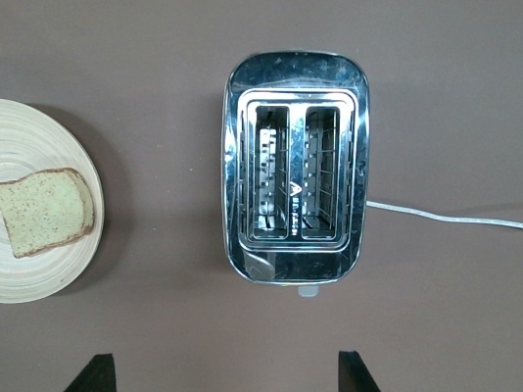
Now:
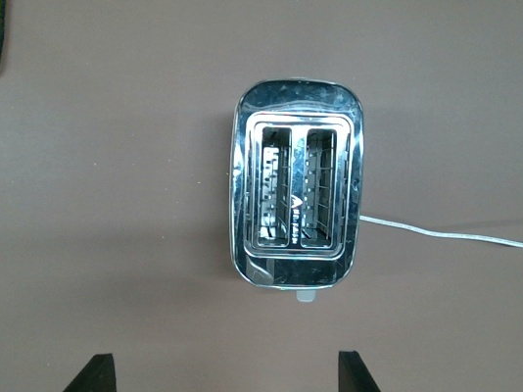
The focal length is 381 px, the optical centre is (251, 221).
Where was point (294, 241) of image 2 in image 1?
[294, 233]
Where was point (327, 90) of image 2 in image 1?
[328, 62]
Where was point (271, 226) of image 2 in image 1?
[269, 215]
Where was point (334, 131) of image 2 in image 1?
[336, 109]
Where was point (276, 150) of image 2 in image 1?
[273, 132]
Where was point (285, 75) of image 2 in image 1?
[281, 47]
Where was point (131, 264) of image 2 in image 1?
[122, 258]
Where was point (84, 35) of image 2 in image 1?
[60, 10]
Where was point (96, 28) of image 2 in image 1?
[72, 2]
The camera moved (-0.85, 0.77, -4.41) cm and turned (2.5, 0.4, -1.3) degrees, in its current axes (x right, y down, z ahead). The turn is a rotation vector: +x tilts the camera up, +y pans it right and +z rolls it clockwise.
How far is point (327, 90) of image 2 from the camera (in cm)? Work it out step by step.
In image 1: (328, 62)
Lens distortion: small
With the camera's turn undone = (328, 62) rotated by (-2.5, -0.4, 1.3) degrees = (327, 83)
Disparity in y = 83 - 90 = -7 px, too small to triangulate
Estimated depth ≈ 43.4 cm
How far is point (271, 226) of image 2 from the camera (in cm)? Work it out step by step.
In image 1: (269, 215)
Lens distortion: small
With the camera's turn undone = (269, 215) rotated by (-2.5, -0.4, 1.3) degrees = (266, 232)
Disparity in y = 232 - 226 = 6 px, too small to triangulate
Estimated depth ≈ 56.6 cm
